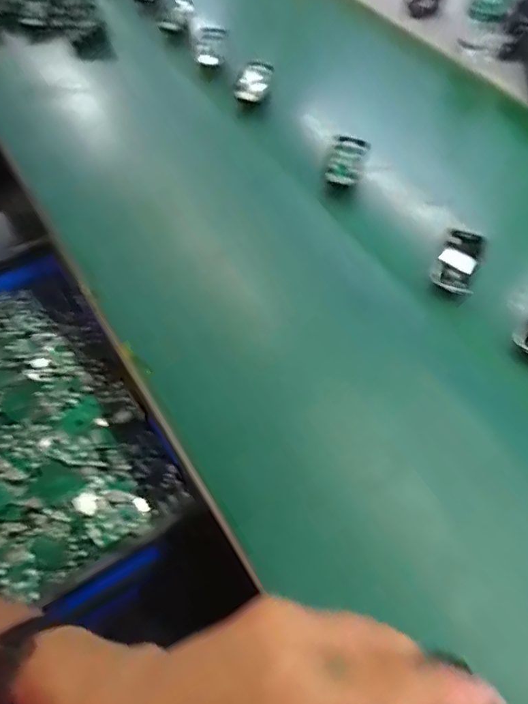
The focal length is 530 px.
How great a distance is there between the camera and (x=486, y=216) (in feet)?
3.281

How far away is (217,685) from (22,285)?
0.633 m

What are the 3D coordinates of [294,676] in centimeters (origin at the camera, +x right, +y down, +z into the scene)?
(1.1, 12.1, 19.6)

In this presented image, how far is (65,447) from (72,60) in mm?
651

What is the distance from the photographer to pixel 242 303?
853mm

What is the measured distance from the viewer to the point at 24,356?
64.3 cm

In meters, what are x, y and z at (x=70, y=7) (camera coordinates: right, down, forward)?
(-0.321, -0.570, 0.882)

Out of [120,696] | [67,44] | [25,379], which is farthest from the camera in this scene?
[67,44]

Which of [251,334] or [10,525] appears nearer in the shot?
[10,525]

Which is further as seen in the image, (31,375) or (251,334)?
(251,334)

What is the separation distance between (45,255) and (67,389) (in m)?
0.204

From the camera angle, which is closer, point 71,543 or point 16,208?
point 71,543

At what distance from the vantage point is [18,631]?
0.951 ft

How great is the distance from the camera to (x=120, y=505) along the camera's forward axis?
21.46 inches

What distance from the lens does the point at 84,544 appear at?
20.66 inches

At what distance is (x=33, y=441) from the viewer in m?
0.577

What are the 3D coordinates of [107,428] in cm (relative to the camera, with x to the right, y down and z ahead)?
(-17.4, 8.4, 58.6)

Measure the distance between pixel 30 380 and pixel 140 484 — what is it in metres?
0.194

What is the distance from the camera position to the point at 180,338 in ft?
2.811

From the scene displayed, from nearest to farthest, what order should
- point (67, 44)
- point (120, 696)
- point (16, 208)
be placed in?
point (120, 696) → point (67, 44) → point (16, 208)

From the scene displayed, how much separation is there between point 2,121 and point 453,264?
2.206 feet

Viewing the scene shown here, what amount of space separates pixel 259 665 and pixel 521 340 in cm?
42.4

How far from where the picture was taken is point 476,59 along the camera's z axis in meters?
0.856
